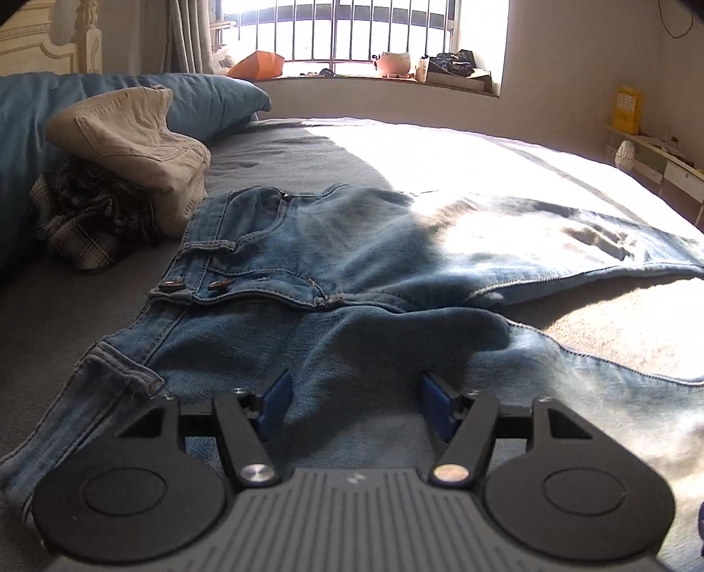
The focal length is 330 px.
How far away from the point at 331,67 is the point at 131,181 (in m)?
2.069

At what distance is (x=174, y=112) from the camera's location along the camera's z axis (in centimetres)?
41.9

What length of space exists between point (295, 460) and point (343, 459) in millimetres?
19

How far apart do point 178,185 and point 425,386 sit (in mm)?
270

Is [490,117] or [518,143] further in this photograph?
[490,117]

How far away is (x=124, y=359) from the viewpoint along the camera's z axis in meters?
0.133

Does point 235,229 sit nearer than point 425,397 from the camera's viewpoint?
No

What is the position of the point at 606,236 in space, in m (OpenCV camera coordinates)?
(0.318, -0.079, 0.322)

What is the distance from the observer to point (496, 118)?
132.6cm

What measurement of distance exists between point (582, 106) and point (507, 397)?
6.136 ft

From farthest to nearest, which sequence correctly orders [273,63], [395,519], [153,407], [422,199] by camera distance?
[273,63], [422,199], [153,407], [395,519]

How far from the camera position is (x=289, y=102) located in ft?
4.319

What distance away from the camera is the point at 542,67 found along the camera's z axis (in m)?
1.124

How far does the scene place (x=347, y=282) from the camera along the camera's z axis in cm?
19.3

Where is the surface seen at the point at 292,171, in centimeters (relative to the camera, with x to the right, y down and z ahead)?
(-9.0, -18.1, 43.2)

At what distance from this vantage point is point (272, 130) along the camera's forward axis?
689 millimetres

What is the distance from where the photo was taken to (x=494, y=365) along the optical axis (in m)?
0.151

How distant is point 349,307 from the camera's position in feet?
0.556

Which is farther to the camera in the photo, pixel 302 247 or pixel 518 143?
pixel 518 143

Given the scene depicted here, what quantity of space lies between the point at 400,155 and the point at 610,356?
449 millimetres

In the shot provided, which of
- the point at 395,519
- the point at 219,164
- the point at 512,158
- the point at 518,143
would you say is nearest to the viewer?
the point at 395,519

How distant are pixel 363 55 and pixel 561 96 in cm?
125.8

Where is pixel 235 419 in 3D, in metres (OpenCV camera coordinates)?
(-0.031, 0.031, 0.077)
